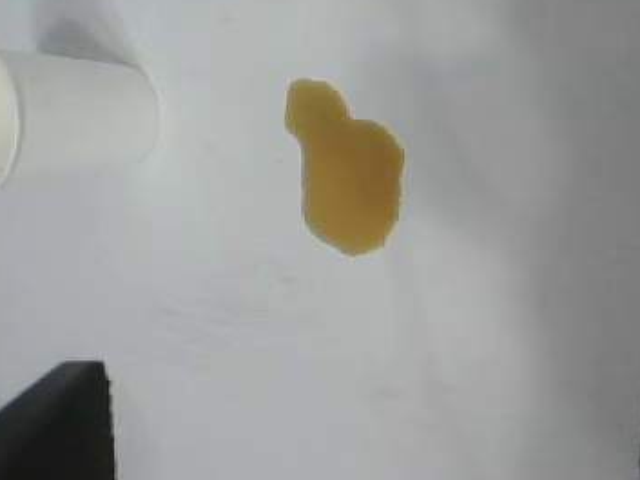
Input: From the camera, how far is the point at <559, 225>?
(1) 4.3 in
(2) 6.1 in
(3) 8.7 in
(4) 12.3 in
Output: 4
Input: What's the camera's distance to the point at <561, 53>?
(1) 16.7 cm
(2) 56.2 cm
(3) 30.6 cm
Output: 3
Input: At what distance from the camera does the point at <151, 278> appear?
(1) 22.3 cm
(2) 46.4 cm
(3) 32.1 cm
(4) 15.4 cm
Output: 2
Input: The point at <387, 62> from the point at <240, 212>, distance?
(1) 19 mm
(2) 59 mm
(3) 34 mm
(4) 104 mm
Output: 4
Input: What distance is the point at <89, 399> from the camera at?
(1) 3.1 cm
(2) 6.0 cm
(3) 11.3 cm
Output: 3
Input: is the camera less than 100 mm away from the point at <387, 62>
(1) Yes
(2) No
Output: 2
